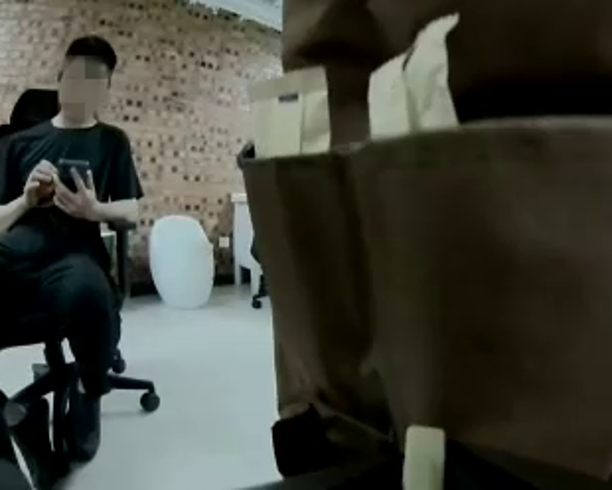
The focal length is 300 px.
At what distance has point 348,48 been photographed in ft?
0.488

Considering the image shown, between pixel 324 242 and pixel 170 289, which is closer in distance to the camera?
pixel 324 242

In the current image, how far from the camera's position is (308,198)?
0.516ft

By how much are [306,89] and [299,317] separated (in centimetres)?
12.9

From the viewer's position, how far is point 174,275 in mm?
2316

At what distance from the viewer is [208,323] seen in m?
2.042

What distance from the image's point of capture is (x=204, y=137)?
2.924m

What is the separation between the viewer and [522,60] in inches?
2.79

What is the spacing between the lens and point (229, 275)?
3175 millimetres

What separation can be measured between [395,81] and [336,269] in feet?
0.321

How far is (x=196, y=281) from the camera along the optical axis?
2349mm

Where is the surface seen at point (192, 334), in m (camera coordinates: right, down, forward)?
(-0.704, 0.511, 1.835)

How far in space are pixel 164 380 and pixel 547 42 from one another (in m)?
1.570

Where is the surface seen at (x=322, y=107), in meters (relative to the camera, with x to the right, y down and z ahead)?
(0.005, -0.067, 0.147)

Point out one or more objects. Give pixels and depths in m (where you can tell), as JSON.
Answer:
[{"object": "thin pale card", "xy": [421, 483]}, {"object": "brown cart pocket", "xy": [567, 269], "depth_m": 0.048}]

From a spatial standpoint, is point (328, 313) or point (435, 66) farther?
point (328, 313)

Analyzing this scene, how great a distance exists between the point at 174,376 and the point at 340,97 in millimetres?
1499
